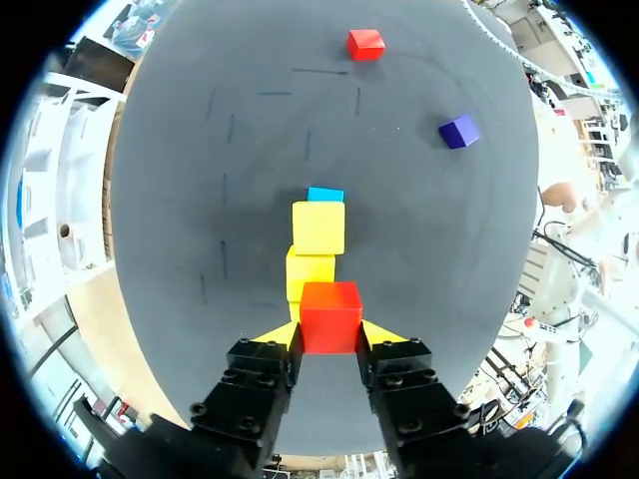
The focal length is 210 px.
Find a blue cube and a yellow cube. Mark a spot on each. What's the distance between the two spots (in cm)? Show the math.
Blue cube: pixel (316, 194), depth ≈ 19.7 cm
Yellow cube: pixel (318, 220), depth ≈ 12.0 cm
Difference across the image ≈ 3.5 cm
Depth difference = 19.7 - 12.0 = 7.7 cm
Distance = sqrt(difference across the image^2 + depth difference^2) = sqrt(3.5^2 + 7.7^2) = 8.5 cm
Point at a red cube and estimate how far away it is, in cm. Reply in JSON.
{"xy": [331, 304], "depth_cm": 10.2}
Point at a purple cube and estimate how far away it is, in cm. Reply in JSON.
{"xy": [460, 132], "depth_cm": 16.5}
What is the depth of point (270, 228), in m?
0.21
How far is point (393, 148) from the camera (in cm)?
19.7
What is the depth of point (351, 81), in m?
0.17
